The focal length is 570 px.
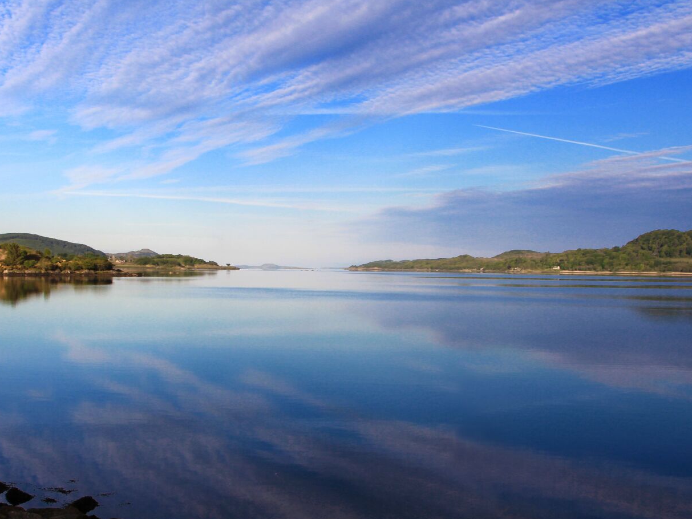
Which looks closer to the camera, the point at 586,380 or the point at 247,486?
the point at 247,486

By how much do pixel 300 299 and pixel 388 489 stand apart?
116ft

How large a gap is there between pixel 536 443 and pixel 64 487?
6.60 meters

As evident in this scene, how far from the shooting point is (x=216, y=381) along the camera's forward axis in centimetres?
1225

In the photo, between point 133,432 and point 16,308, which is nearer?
point 133,432

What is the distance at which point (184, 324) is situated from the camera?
23.3 meters

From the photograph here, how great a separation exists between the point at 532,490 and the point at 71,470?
568 centimetres

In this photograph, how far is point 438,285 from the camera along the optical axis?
7518cm

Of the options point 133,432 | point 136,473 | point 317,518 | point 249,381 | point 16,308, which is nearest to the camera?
point 317,518

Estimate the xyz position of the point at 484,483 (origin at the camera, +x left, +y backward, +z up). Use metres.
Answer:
(-1.67, -6.99, -2.73)

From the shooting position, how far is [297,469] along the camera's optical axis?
23.3ft

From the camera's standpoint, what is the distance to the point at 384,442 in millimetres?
8381

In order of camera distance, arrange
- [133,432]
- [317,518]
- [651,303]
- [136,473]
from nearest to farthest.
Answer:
1. [317,518]
2. [136,473]
3. [133,432]
4. [651,303]

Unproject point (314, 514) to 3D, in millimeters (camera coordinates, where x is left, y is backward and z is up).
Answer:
(334, -5892, -2675)

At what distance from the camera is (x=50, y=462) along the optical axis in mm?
7152

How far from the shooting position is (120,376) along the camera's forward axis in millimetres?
12660

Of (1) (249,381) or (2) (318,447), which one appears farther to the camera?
(1) (249,381)

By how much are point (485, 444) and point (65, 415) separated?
6931mm

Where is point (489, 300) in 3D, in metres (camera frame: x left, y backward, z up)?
(-10.59, -42.91, -3.07)

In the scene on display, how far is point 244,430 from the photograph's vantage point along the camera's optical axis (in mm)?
8655

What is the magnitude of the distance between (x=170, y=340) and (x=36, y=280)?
57245mm

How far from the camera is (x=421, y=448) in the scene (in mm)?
8170

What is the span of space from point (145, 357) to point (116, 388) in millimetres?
3640
